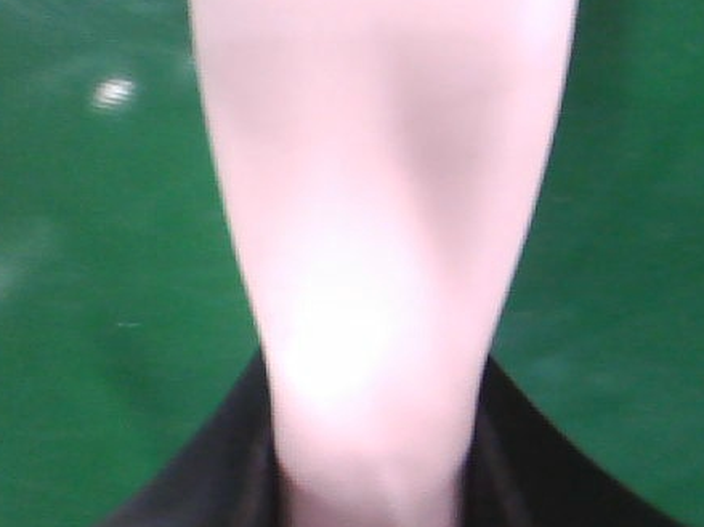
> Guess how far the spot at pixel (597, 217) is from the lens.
approximately 15.2 cm
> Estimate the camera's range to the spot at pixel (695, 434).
approximately 17.5 cm
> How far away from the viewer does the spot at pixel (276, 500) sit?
approximately 9.2 cm
